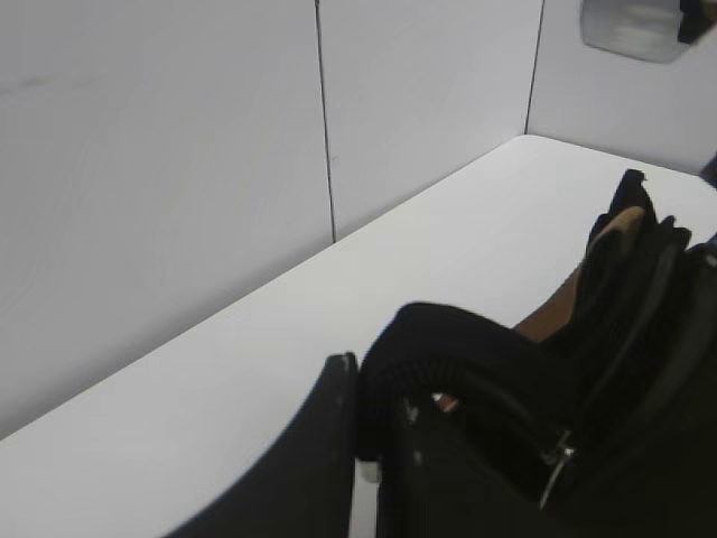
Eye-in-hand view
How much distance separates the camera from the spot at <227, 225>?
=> 52.3 cm
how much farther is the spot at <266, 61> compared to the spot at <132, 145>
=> 6.4 cm
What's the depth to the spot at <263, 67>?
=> 49.0 cm
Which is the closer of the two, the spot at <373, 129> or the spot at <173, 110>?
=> The spot at <173, 110>
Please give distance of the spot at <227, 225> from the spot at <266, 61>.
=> 15.4 cm
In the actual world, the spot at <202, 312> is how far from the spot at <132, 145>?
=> 17.7 cm
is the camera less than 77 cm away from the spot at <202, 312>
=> Yes
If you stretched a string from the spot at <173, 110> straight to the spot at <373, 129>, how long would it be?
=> 25.1 cm
